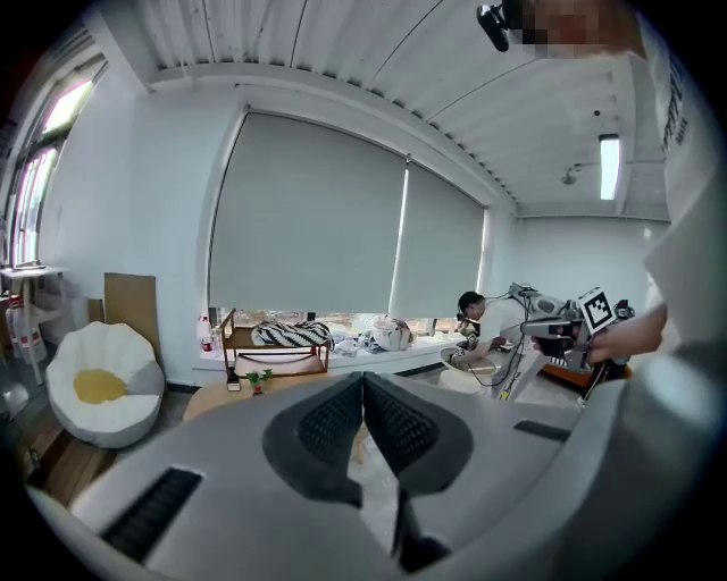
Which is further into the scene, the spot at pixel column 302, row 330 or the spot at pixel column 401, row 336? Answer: spot at pixel column 401, row 336
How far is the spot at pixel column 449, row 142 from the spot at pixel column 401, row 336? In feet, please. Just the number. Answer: 7.6
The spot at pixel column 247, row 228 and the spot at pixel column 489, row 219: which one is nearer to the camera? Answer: spot at pixel column 247, row 228
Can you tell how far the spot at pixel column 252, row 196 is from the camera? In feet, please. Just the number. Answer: 3.8
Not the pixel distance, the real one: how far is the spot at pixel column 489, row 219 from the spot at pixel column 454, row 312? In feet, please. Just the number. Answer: 5.6
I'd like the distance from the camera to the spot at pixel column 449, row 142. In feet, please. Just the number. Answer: 4.9
